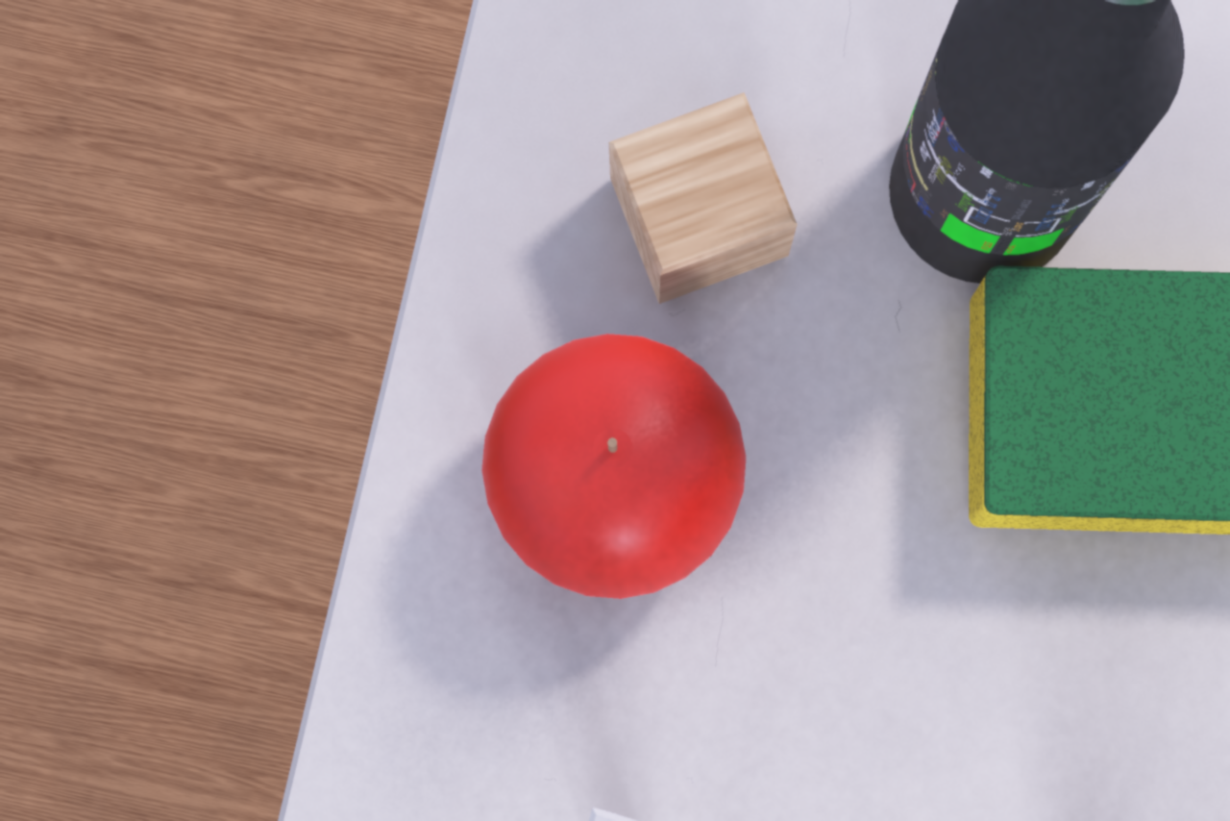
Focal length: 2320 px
Would the block at (701, 197) make it through a 2.8 inches-wide passage?
Answer:
Yes
How far does the camera sit from the block at (701, 197)?
Answer:
In camera coordinates, the block at (701, 197) has a depth of 26.7 inches.
